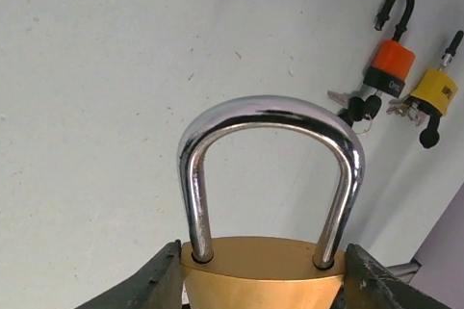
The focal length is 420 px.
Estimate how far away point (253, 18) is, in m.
0.273
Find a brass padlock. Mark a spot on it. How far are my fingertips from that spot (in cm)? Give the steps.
Where the fingertips would meet: at (269, 253), depth: about 14.9 cm
Brass padlock: at (269, 281), depth: about 13.1 cm
Forward = object depth - fingertip depth = 13.1 - 14.9 = -1.8 cm
Right of the fingertips: about 0.0 cm
Down from the fingertips: about 0.6 cm
Straight-line distance = sqrt(forward^2 + right^2 + down^2) = sqrt((-1.8)^2 + 0.0^2 + 0.6^2) = 1.9 cm
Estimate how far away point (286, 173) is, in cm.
39.1
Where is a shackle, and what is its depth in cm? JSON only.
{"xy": [280, 113], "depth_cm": 10.6}
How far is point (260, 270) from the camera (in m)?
0.135
